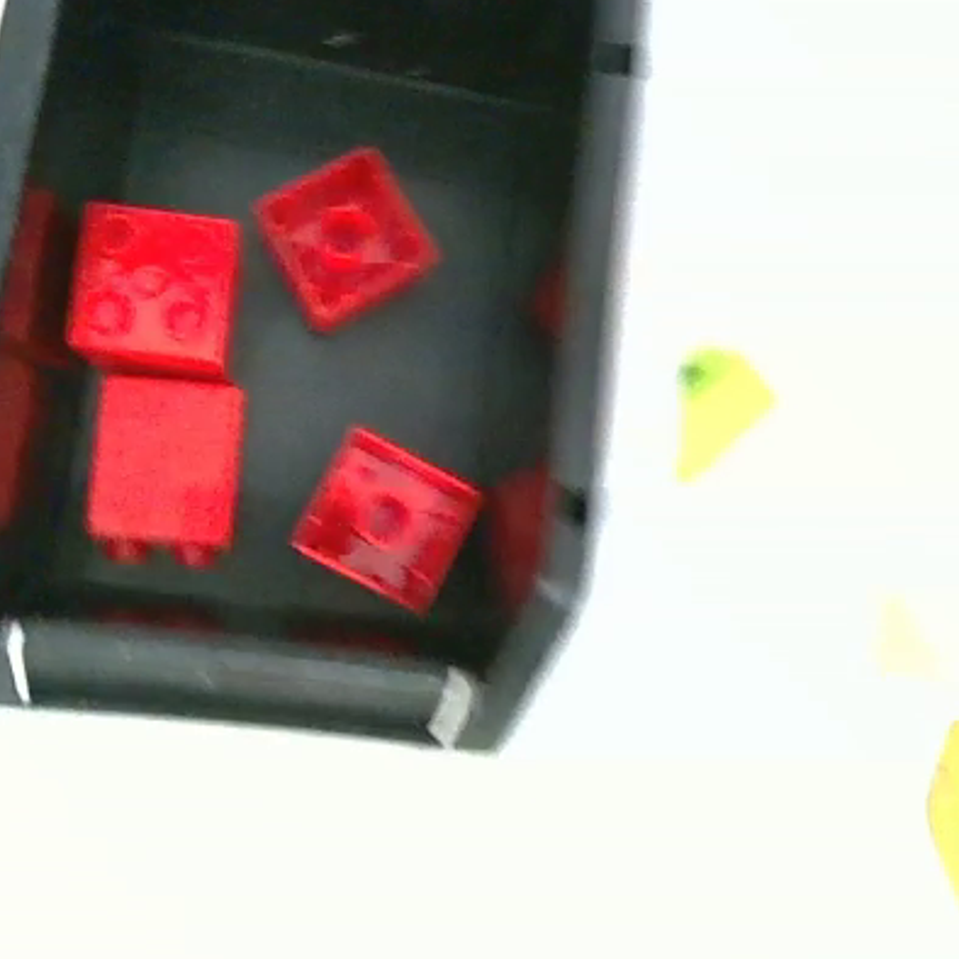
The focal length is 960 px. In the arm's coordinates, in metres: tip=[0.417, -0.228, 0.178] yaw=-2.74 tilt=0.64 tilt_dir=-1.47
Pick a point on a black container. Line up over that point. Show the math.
Black container: pixel (597, 239)
Spot straight below the gripper: (336, 661)
Offset right in the image: about 0.046 m
Offset up in the image: about 0.082 m
Image right, in the arm's axes = (cos(yaw), sin(yaw)) = (cos(-2.74), sin(-2.74)) = (-0.920, -0.391)
Image up, in the arm's axes = (-sin(yaw), cos(yaw)) = (0.391, -0.920)
Move = offset right * image right + offset up * image up = 0.046 * (-0.920, -0.391) + 0.082 * (0.391, -0.920) = (-0.010, -0.093) m
New position = tip + move = (0.417, -0.228) + (-0.010, -0.093) = (0.407, -0.321) m
Distance to move = sqrt((-0.010)^2 + (-0.093)^2) = 0.094 m
Lined up before moving (within 0.02 m)? 0.094 >= 0.02, so no
